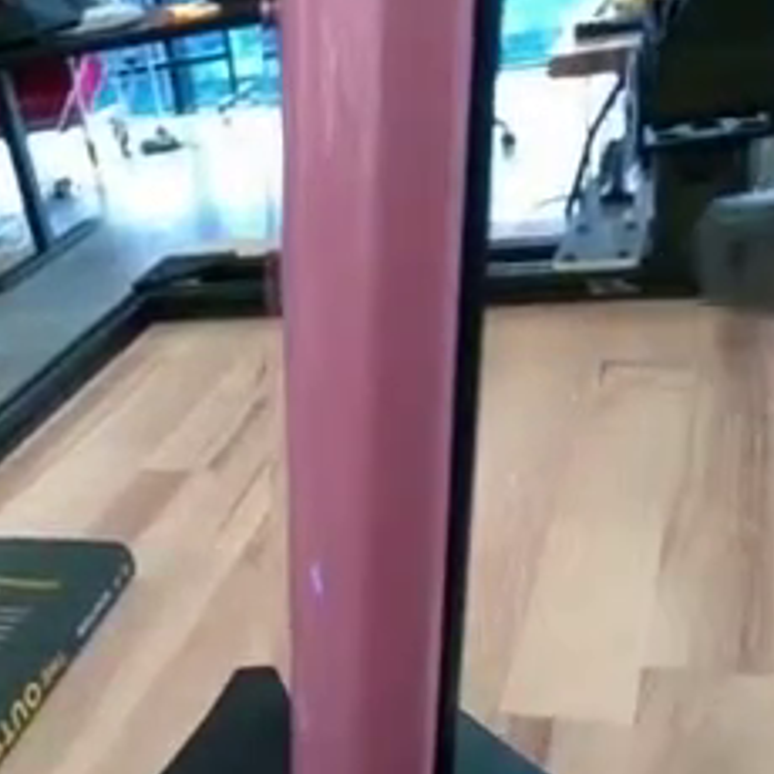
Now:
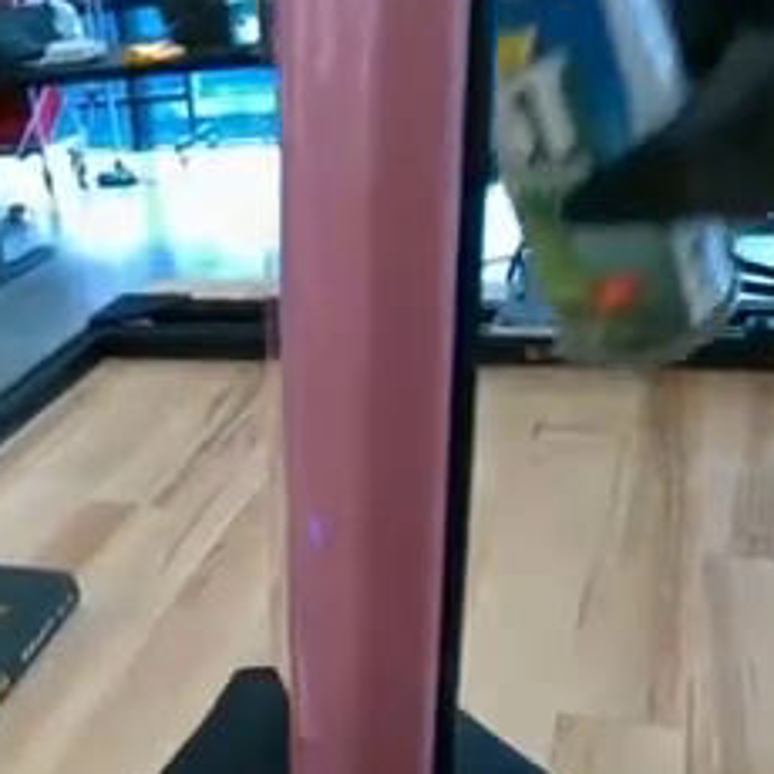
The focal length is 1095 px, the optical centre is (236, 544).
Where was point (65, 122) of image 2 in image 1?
[106, 91]
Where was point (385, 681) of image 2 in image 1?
moved
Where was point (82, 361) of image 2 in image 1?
[128, 328]
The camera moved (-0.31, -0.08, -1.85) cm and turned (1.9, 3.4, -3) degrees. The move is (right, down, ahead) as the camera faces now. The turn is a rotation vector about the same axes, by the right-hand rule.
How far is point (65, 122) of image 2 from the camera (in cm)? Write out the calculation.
Match in image 1: (106, 91)
Lens distortion: small
Without the rotation = (106, 91) rotated by (-1.9, -3.4, 3) degrees = (65, 122)
Disparity in x = 65 - 65 = 0 px, too small to triangulate
Depth ≈ 483.0 cm
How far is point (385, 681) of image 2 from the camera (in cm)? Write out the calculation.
Match in image 1: it moved, so can't triangulate
Depth ≈ 7.0 cm
